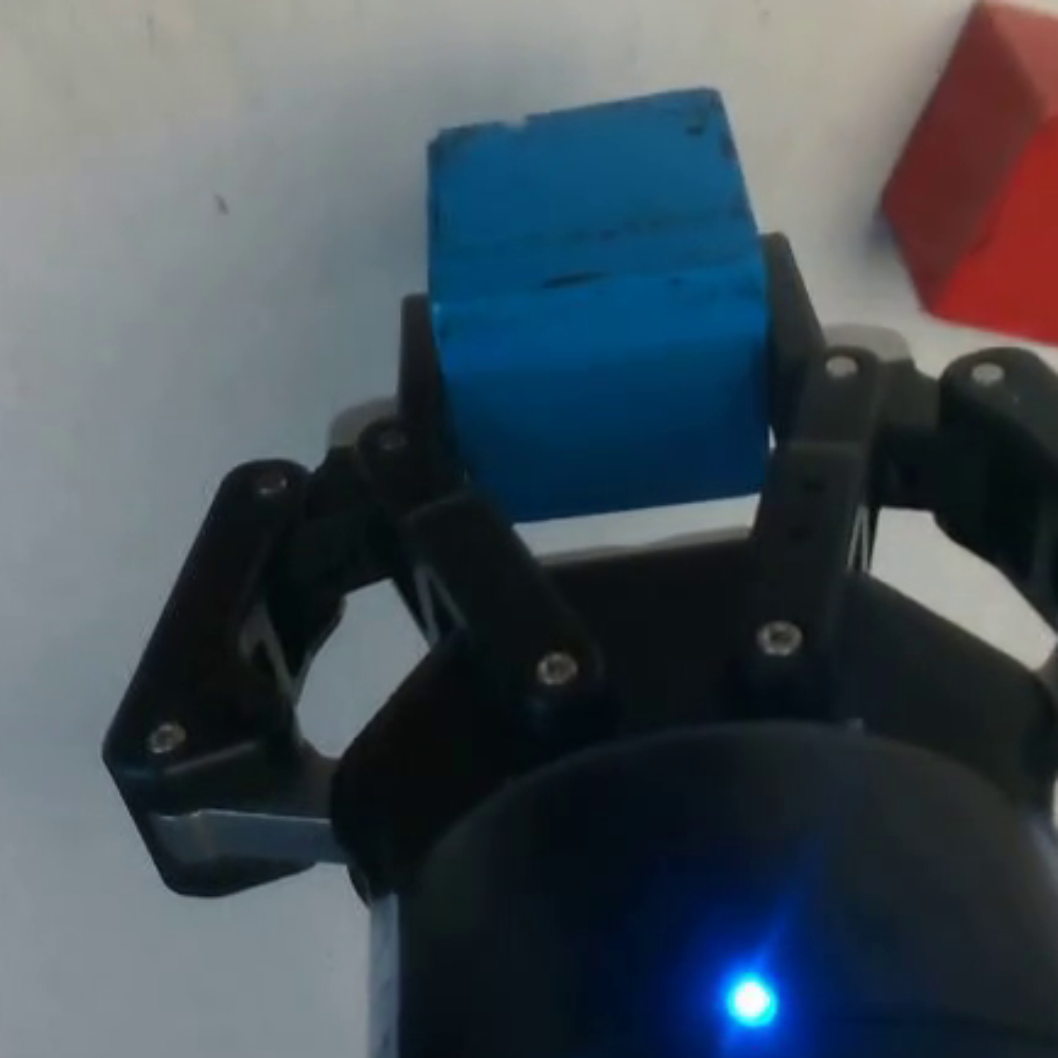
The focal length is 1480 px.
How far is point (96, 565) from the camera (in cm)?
42.5
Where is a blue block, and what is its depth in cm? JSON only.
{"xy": [602, 304], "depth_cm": 19.7}
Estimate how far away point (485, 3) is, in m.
0.31
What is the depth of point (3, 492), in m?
0.41
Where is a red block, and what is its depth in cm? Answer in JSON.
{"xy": [1054, 182], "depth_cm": 28.3}
